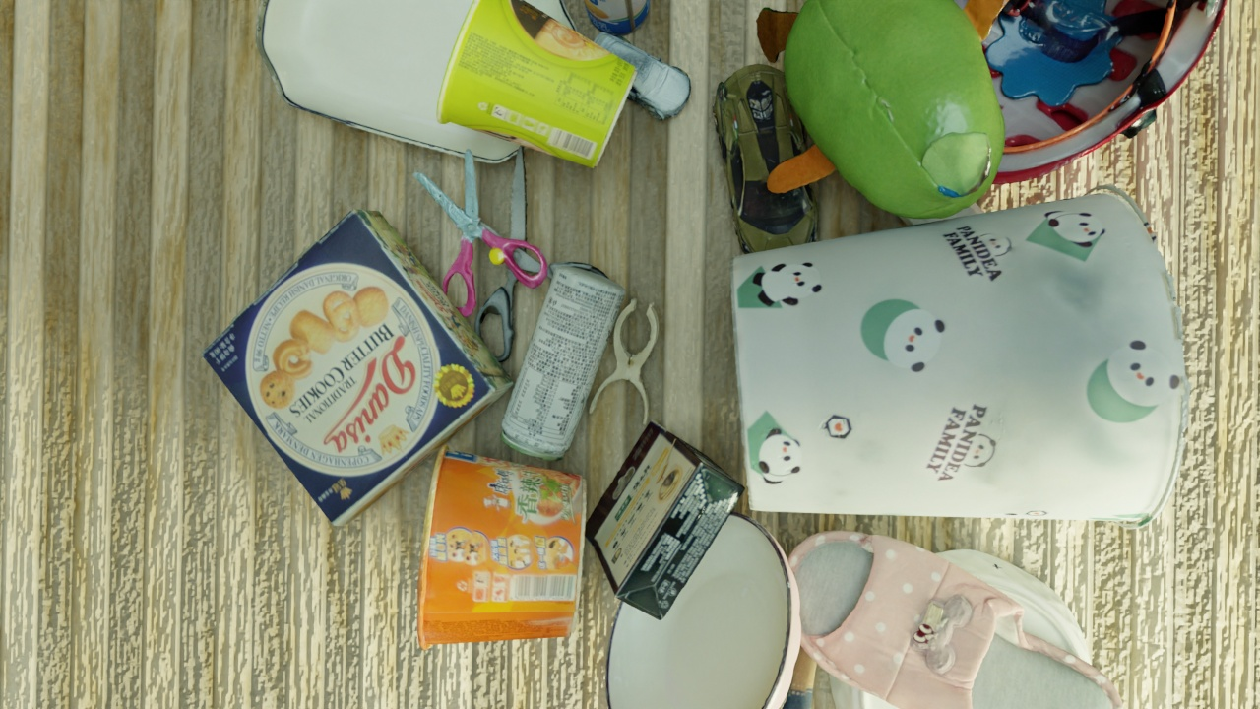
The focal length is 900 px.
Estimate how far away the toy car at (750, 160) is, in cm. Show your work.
Opposite edges: (748, 65), (784, 246)
Real span parallel to the image plane ≈ 14.7 cm
Apparent span = sqrt((784 - 748)^2 + (246 - 65)^2) = 185 px
Distance = focal length * real span / apparent span = 900 * 14.7 / 185 = 71.5 cm
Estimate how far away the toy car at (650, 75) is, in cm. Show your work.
Opposite edges: (594, 39), (686, 104)
Real span parallel to the image plane ≈ 9.1 cm
Apparent span = sqrt((686 - 594)^2 + (104 - 39)^2) = 113 px
Distance = focal length * real span / apparent span = 900 * 9.1 / 113 = 72.5 cm
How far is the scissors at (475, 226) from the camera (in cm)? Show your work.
Opposite edges: (470, 151), (529, 287)
Real span parallel to the image plane ≈ 11.8 cm
Apparent span = sqrt((529 - 470)^2 + (287 - 151)^2) = 148 px
Distance = focal length * real span / apparent span = 900 * 11.8 / 148 = 71.8 cm
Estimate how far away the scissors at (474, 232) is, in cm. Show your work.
Opposite edges: (463, 154), (513, 344)
Real span parallel to the image plane ≈ 15.8 cm
Apparent span = sqrt((513 - 463)^2 + (344 - 154)^2) = 196 px
Distance = focal length * real span / apparent span = 900 * 15.8 / 196 = 72.6 cm
